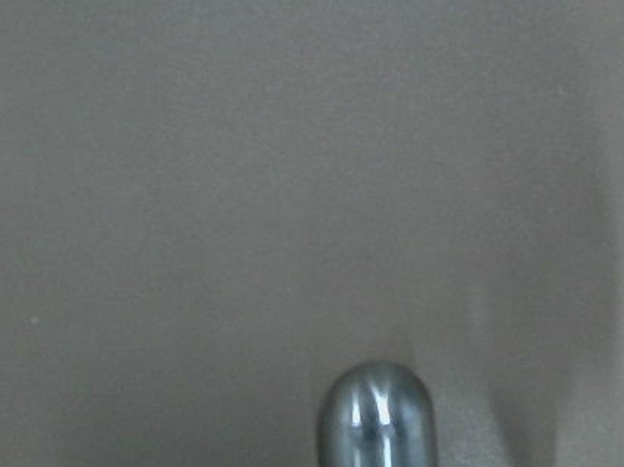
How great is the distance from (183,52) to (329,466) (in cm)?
9.6

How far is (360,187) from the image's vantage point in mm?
154

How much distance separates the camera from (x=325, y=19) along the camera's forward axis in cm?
14.8

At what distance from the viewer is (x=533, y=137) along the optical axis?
0.499ft

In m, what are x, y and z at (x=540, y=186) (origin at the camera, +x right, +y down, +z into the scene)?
(0.053, -0.011, 0.154)

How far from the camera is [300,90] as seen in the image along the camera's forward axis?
151 millimetres

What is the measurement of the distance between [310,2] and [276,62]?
0.01 meters

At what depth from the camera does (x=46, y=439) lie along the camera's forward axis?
6.54 inches

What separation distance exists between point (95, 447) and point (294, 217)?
0.235 feet

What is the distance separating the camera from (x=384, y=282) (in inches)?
6.23

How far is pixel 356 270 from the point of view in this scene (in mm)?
158

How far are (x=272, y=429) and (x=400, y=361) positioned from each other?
0.112 feet

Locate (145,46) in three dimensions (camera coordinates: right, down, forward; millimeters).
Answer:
(-36, -41, 150)

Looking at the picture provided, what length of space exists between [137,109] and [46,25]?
0.086 feet

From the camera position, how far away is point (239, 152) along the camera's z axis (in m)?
0.15

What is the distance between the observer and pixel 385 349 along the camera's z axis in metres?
0.16

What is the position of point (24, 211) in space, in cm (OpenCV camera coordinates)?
(-6.4, -0.5, 15.6)

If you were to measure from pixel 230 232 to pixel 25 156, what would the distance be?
0.05 metres
